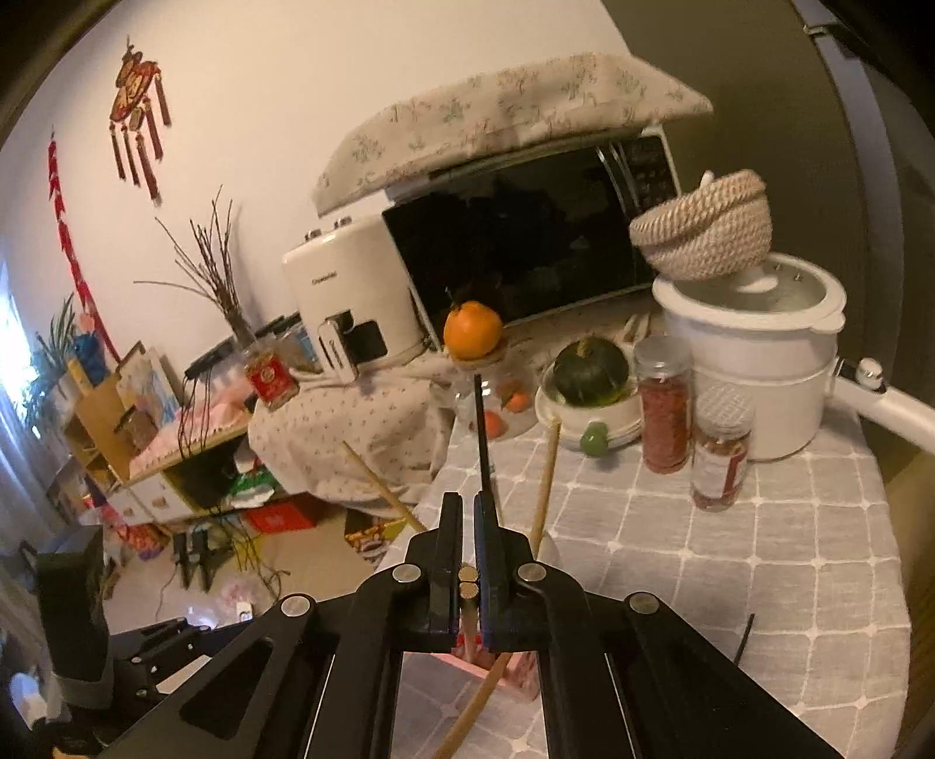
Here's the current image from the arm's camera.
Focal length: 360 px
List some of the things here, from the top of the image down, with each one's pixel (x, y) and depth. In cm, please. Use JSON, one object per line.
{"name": "woven basket", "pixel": [723, 226], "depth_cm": 23.3}
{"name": "black microwave oven", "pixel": [536, 231], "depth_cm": 46.5}
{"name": "white air fryer", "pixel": [349, 283], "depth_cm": 57.5}
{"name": "orange pumpkin", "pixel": [472, 330], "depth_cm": 44.5}
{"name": "glass jar", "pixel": [662, 364], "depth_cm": 29.7}
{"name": "green pumpkin", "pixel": [591, 371], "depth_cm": 41.2}
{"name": "glass jar", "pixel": [272, 381], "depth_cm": 70.0}
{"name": "glass jar", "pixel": [509, 385], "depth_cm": 51.5}
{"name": "glass jar", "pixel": [724, 417], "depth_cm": 24.4}

